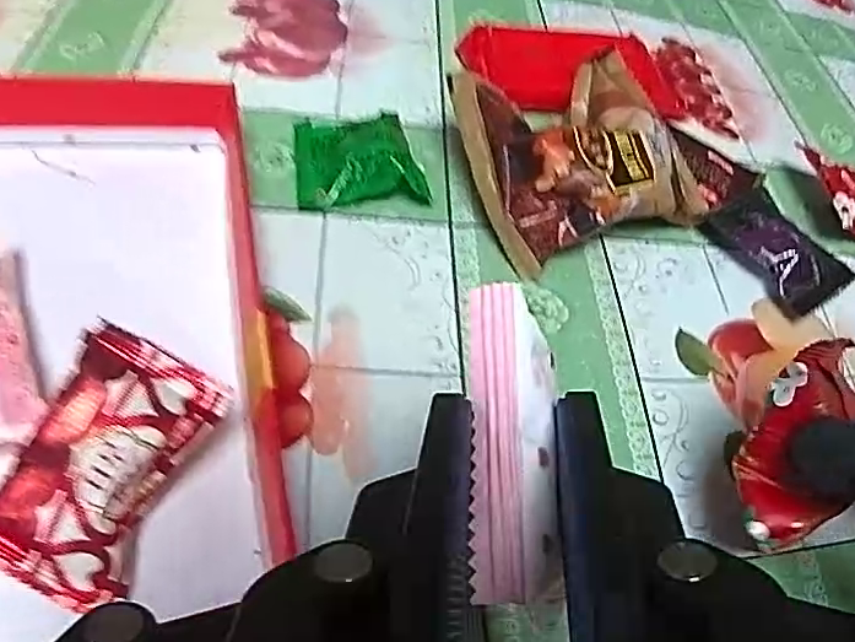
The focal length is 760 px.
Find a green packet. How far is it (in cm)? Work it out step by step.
Position in the image: (358, 165)
Edges: (293, 162), (416, 161)
Apparent size = √((416 − 293)² + (162 − 161)²) = 123 px
Physical size ≈ 4.8 cm
Depth = focal length × physical size / apparent size = 760 × 4.8 / 123 = 29.7 cm
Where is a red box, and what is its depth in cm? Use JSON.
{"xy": [236, 177], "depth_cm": 24.1}
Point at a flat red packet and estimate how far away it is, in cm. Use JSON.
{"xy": [524, 54], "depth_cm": 35.1}
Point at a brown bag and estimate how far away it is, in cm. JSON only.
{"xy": [585, 165], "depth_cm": 27.2}
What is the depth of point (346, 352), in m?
0.23
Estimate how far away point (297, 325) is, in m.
0.23
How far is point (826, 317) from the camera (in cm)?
29.6
